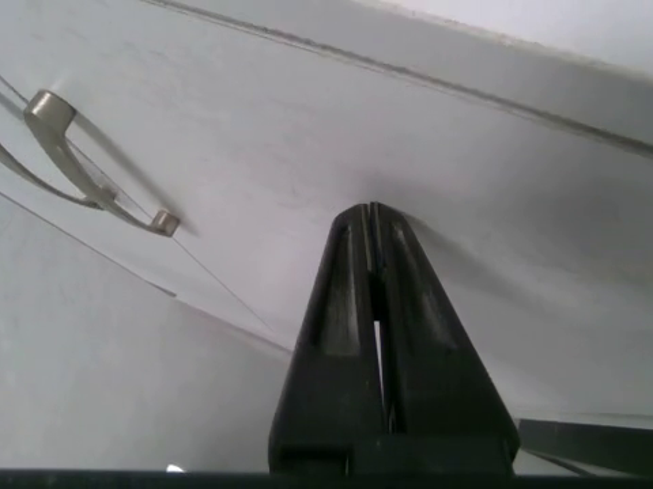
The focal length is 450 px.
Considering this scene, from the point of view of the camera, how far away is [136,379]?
935mm

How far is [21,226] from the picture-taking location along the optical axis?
1.072 metres

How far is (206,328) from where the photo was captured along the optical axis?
95.1 cm

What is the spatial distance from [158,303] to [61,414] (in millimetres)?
294

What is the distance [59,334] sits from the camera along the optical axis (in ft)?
3.208

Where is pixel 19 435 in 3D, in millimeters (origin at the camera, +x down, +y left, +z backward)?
(395, 632, -927)

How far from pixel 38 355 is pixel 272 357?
511mm

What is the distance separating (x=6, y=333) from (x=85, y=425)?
0.929 feet

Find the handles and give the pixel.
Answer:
(55, 150)

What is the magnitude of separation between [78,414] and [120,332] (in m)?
0.182

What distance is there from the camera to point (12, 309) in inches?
39.64

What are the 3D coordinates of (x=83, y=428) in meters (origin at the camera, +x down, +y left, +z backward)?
(0.378, 0.497, -0.918)

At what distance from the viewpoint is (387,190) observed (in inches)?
6.24

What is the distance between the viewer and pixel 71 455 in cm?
90.6

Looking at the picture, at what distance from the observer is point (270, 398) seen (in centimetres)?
90.1
